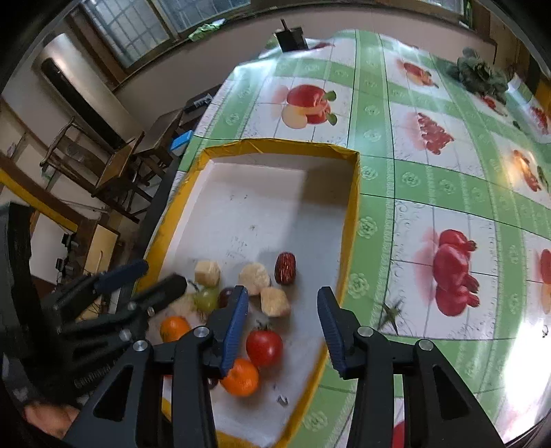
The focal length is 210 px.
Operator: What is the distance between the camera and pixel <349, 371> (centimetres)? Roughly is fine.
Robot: The depth is 6 cm.
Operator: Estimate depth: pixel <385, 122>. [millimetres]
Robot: Approximately 243 mm.
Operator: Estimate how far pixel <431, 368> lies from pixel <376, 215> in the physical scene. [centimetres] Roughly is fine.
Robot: 17 cm
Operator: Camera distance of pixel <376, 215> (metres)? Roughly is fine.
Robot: Estimated at 0.20 m.
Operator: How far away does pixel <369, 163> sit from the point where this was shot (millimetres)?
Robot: The camera is 224 mm from pixel <369, 163>.
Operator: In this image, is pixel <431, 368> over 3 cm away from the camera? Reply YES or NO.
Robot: YES
